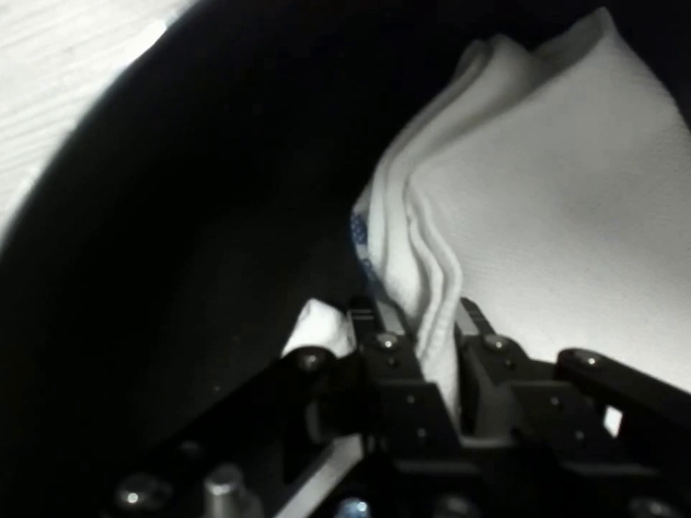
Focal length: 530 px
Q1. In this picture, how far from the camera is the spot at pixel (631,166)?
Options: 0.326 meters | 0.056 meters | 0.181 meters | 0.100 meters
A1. 0.181 meters

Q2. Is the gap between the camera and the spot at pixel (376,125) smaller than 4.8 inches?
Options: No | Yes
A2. No

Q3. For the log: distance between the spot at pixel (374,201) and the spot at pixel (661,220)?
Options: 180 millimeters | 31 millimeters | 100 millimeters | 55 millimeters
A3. 100 millimeters

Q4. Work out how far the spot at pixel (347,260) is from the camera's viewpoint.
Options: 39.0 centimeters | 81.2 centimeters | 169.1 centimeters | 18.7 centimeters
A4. 18.7 centimeters

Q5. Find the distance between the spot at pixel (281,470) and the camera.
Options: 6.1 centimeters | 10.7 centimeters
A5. 10.7 centimeters

